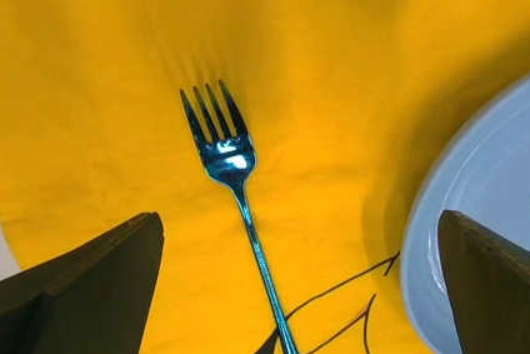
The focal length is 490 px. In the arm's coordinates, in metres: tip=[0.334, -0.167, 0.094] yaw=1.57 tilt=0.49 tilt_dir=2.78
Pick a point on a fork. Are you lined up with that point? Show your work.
Fork: at (229, 154)
Where the gripper would land: (268, 137)
Error right in the image ≈ -0.018 m
Error up in the image ≈ -0.007 m
Image right, in the arm's axes = (cos(yaw), sin(yaw)) = (cos(1.57), sin(1.57)) = (0.001, 1.000)
Image up, in the arm's axes = (-sin(yaw), cos(yaw)) = (-1.000, 0.001)
Move = error right × image right + error up × image up = -0.018 × (0.001, 1.000) + (-0.007) × (-1.000, 0.001) = (0.007, -0.018) m
Target = tip + move = (0.334, -0.167) + (0.007, -0.018) = (0.341, -0.185) m
Distance to move = √(0.007² + (-0.018)²) = 0.019 m
Lined up (within 0.02 m)? 0.019 < 0.02, so yes
